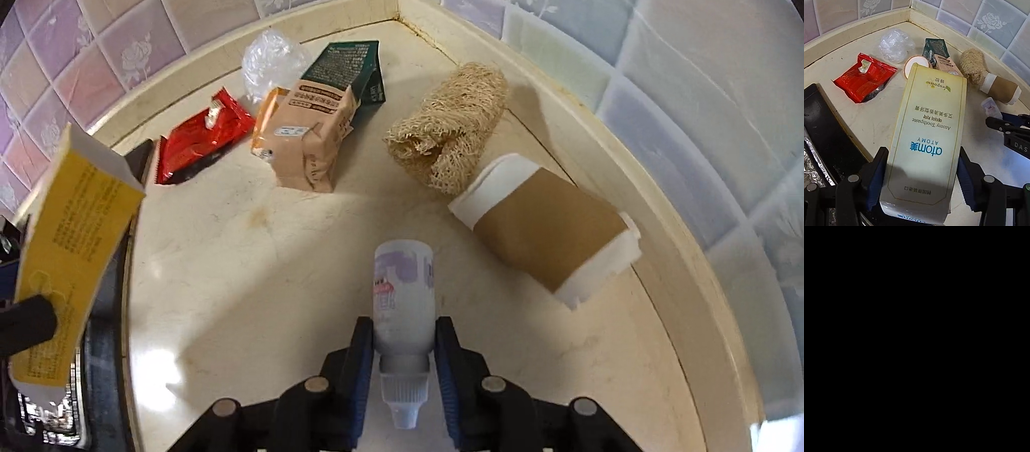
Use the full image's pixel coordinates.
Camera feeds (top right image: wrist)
What would you say the width of the toothpaste box at 926,138 is?
Best guess: 4.9 centimeters.
